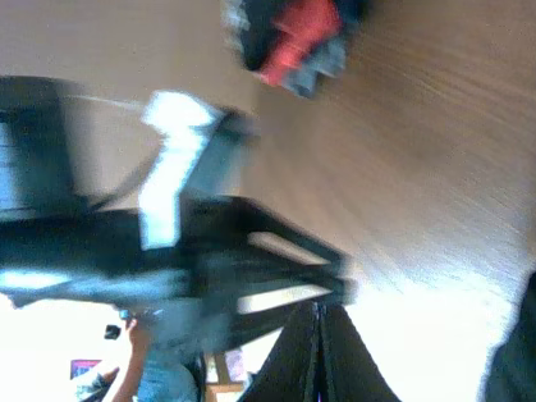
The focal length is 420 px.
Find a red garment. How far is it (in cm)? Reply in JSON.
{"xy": [310, 23], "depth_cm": 44.9}
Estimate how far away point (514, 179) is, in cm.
24.5
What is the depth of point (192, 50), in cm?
76.8
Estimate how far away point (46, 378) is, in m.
2.42
